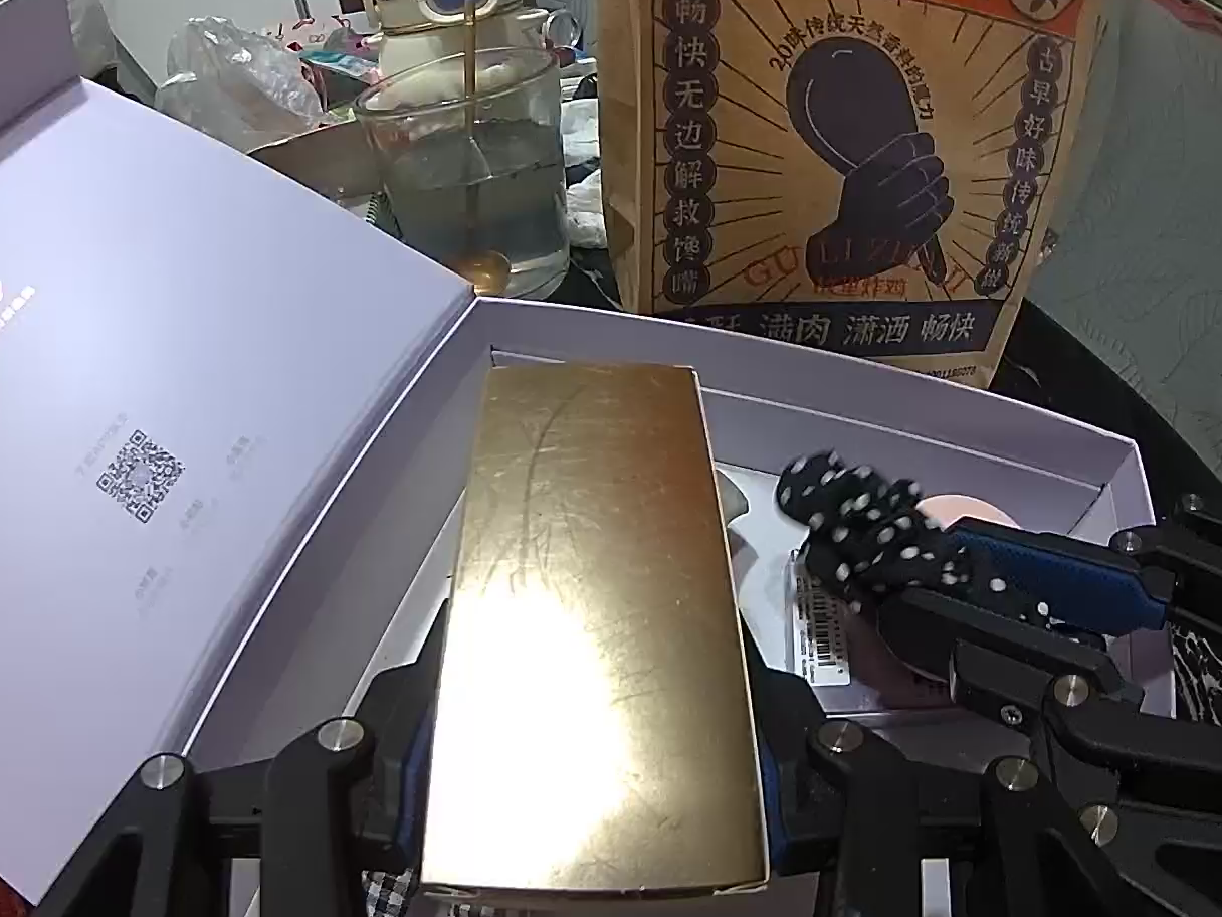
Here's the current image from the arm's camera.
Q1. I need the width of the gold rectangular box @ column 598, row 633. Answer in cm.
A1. Approx. 4.4 cm.

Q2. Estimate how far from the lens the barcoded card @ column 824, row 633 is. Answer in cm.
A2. Approx. 15.3 cm.

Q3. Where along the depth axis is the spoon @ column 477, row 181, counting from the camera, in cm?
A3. Approx. 26.3 cm.

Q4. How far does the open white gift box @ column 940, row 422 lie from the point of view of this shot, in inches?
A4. Approx. 6.4 in.

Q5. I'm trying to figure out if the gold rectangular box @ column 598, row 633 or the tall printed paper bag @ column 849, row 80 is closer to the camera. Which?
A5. The gold rectangular box.

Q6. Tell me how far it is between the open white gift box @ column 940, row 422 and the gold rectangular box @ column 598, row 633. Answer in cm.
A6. Approx. 13.4 cm.

